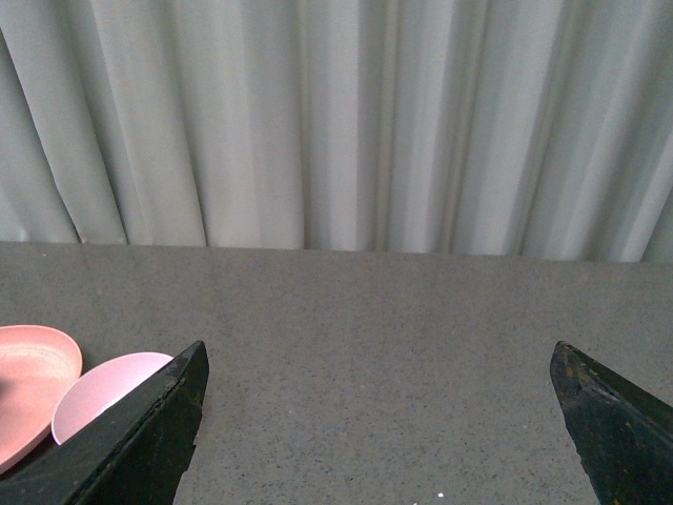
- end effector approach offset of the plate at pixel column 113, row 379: 0.237 m.
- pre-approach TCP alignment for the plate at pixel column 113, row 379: 0.244 m to the left and 0.260 m down.
